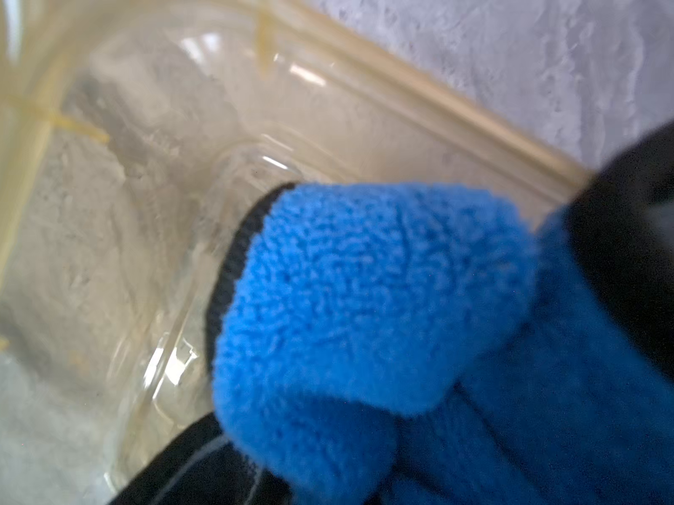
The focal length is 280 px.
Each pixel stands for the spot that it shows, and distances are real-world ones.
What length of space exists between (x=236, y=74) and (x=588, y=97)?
0.132m

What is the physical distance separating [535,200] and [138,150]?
154 mm

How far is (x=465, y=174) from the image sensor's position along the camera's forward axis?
11.2cm

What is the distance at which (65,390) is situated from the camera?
0.108 meters

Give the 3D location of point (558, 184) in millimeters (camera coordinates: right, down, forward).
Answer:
(84, -24, 114)

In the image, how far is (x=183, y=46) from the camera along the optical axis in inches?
3.99

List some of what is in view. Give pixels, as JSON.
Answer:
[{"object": "blue cloth", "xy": [365, 306]}]

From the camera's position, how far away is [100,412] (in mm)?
110

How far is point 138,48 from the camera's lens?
0.100m

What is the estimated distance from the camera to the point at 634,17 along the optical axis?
111mm

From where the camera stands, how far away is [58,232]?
0.104 meters

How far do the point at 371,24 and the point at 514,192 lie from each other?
0.080m

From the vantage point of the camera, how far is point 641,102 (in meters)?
0.114

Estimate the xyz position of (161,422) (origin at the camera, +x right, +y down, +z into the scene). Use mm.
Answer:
(-73, 66, 112)

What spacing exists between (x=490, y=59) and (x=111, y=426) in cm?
20.2
